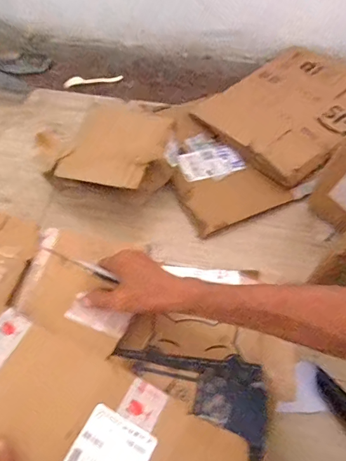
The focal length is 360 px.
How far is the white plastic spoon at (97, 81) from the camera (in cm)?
92.9
